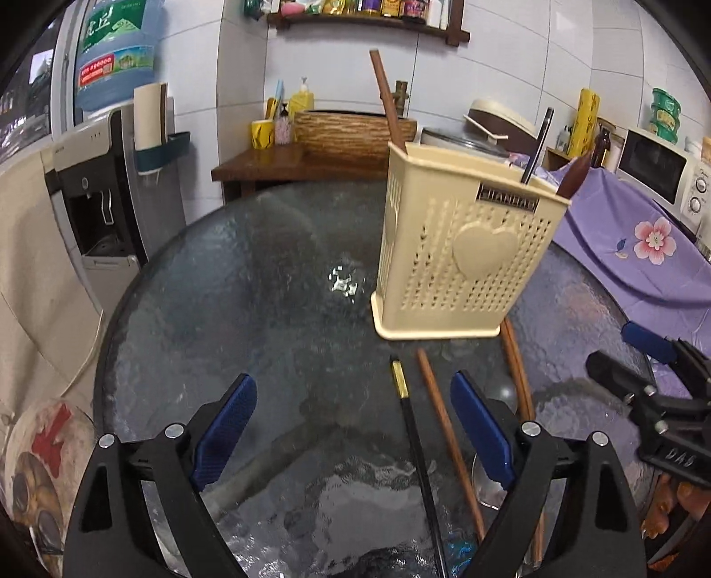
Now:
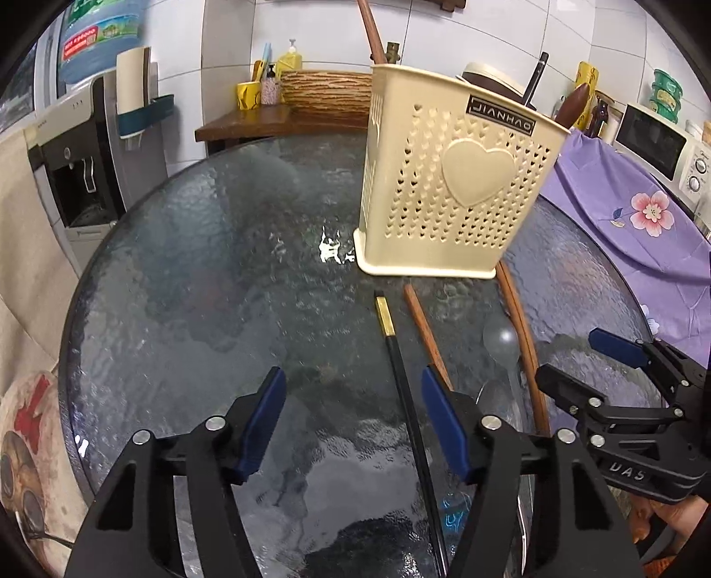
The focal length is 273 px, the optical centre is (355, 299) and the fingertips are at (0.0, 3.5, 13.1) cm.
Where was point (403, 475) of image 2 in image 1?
[412, 511]
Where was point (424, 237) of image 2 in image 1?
[435, 306]
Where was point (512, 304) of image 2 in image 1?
[513, 361]
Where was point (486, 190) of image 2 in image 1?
[491, 265]
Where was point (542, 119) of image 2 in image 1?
[545, 196]
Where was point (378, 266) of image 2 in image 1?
[393, 332]
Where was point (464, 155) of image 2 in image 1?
[473, 238]
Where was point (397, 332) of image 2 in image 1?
[410, 393]
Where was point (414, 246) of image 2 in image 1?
[426, 315]
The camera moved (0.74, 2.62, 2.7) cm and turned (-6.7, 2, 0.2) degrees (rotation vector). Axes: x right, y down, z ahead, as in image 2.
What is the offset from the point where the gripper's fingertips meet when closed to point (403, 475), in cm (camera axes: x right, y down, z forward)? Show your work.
In image 1: (412, 511)
Lens distortion: too large to triangulate
Depth ≈ 12.2 cm
Right of the camera ≈ 2.6 cm
Down from the camera ≈ 9.4 cm
From the fingertips = (right, down, depth) - fingertips = (2.6, 9.4, 12.2) - (0.0, 3.5, 13.1) = (2.6, 5.9, -0.9) cm
Between the fingers? no
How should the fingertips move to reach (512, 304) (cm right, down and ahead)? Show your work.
In image 1: (513, 361)
Lens distortion: too large to triangulate
Depth ≈ 20.8 cm
Right of the camera ≈ 13.6 cm
Down from the camera ≈ 0.5 cm
From the fingertips = (right, down, depth) - fingertips = (13.6, 0.5, 20.8) - (0.0, 3.5, 13.1) = (13.6, -3.0, 7.7) cm
Between the fingers? no
